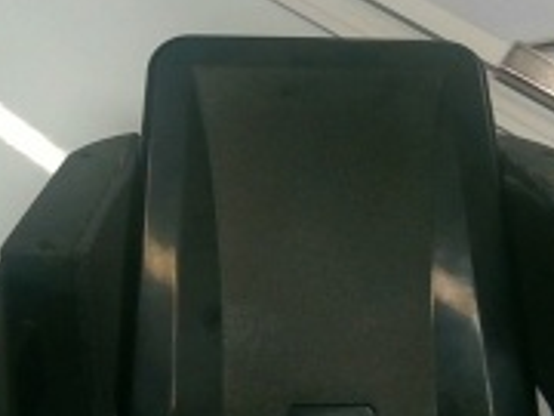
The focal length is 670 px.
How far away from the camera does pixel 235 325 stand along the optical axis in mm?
79

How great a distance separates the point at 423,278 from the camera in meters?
0.08

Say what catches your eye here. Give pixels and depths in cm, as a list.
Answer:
- black whiteboard eraser (321, 288): 8.1 cm

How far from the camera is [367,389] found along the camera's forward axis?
0.248 ft

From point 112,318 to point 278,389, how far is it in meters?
0.02

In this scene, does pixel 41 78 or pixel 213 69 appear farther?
pixel 41 78

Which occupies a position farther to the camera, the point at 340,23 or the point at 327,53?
the point at 340,23

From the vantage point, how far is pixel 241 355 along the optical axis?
7.7cm

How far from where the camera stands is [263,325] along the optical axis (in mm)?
79

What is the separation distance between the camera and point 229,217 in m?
0.09

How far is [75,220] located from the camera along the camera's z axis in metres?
0.07

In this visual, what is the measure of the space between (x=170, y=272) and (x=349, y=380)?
25 mm

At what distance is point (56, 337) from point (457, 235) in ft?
0.16

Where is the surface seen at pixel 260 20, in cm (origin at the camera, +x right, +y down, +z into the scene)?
(-0.3, -3.7, 13.2)

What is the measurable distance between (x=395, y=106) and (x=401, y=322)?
3.1 cm

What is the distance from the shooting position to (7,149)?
0.12m

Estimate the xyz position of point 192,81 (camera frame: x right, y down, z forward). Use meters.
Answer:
(-0.012, -0.018, 0.094)
